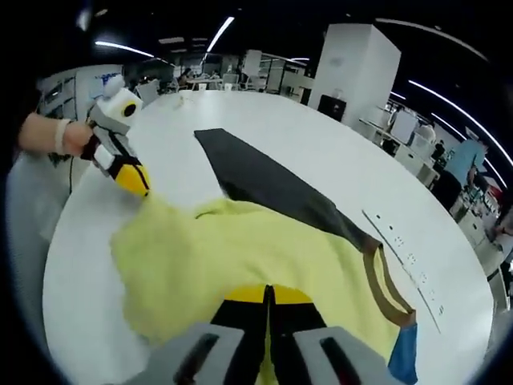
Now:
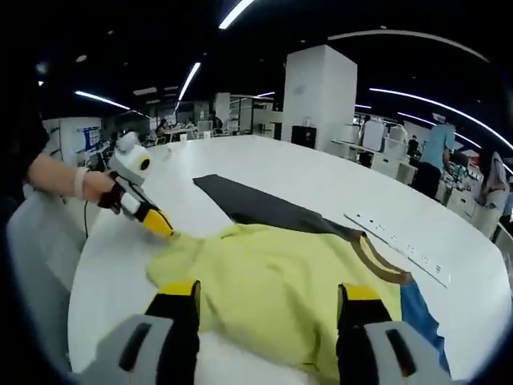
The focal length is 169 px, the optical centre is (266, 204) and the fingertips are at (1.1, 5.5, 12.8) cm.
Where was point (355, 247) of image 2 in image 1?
[366, 263]
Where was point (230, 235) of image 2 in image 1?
[211, 212]
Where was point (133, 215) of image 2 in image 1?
[106, 171]
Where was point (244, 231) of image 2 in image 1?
[231, 210]
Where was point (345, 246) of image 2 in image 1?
[356, 259]
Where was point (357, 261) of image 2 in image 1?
[365, 283]
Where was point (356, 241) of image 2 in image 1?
[369, 255]
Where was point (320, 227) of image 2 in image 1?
[330, 223]
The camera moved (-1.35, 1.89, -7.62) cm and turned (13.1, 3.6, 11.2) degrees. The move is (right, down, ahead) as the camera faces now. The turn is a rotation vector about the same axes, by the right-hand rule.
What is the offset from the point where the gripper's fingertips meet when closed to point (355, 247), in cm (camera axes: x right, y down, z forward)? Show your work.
Match in image 1: (366, 263)
Lens distortion: large, but it mostly cancels out here
Without the rotation = (366, 263) rotated by (-13.1, -3.6, -11.2) degrees = (375, 285)
Disparity in y = 285 - 247 = 38 px
Pixels from centre = 285 - 204 = 81 px
Depth = (focal length × move down - pixels from centre × move ahead) / disparity = (169 × 1.89 - 81 × (-7.62)) / 38 = (319.41 - (-617.22)) / 38 = 936.63 / 38 = 24.6 cm
Right of the camera ≈ 14.7 cm
Down from the camera ≈ 7.0 cm
Offset = (right, down, depth) - fingertips = (14.7, 7.0, 24.6) - (1.1, 5.5, 12.8) = (13.6, 1.5, 11.8) cm
Between the fingers? no
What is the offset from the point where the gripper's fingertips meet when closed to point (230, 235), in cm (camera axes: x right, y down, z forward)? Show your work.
Match in image 1: (211, 212)
Lens distortion: small
Without the rotation = (211, 212) rotated by (-13.1, -3.6, -11.2) degrees = (203, 265)
Disparity in y = 265 - 235 = 30 px
Pixels from centre = 265 - 204 = 61 px
Depth = (focal length × move down - pixels from centre × move ahead) / disparity = (169 × 1.89 - 61 × (-7.62)) / 30 = (319.41 - (-464.82)) / 30 = 784.23 / 30 = 26.1 cm
Right of the camera = (x - centre x) × depth / focal length = (230 - 266) × 26.1 / 169 = -5.6 cm
Down from the camera = (y - centre y) × depth / focal length = (235 - 204) × 26.1 / 169 = 4.8 cm
Offset = (right, down, depth) - fingertips = (-5.6, 4.8, 26.1) - (1.1, 5.5, 12.8) = (-6.7, -0.7, 13.3) cm
Between the fingers? no
